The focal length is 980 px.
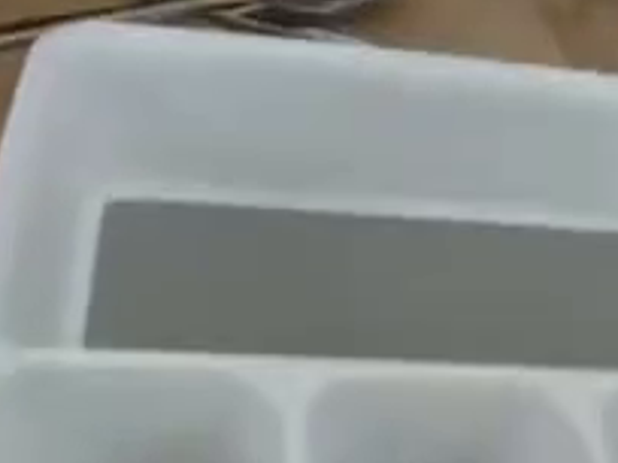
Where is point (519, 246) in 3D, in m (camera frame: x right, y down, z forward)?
(0.066, 0.005, 0.301)

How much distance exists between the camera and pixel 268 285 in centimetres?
27.3

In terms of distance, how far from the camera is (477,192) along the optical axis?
0.307 m

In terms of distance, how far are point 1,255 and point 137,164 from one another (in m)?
0.091

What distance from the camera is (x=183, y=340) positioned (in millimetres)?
253

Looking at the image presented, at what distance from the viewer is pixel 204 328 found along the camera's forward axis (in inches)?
10.11

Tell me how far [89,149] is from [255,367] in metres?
0.114

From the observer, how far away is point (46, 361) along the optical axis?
0.185 m

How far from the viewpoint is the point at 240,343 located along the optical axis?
254 millimetres

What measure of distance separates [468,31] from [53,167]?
0.747ft

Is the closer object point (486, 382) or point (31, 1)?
point (486, 382)

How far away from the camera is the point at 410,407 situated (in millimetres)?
197

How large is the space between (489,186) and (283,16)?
0.143 m

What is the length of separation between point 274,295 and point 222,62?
65mm

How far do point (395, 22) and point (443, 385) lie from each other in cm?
25.4

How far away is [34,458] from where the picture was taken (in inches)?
7.46

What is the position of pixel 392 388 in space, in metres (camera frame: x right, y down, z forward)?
(0.017, 0.032, 0.194)

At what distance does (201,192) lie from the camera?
0.976 feet

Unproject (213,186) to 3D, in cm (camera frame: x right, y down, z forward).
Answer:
(-2.7, -1.3, 29.8)
